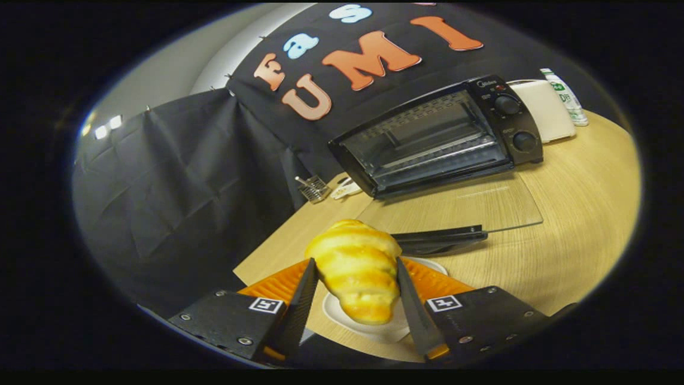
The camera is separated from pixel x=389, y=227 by 32.8 centimetres.
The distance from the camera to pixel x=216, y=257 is 79.8 centimetres.
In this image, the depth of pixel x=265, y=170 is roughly 114.2 centimetres.
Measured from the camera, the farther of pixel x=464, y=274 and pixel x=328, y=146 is pixel x=328, y=146.
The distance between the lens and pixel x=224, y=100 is 99.7 centimetres.
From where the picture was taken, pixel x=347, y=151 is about 37.3 centimetres away.
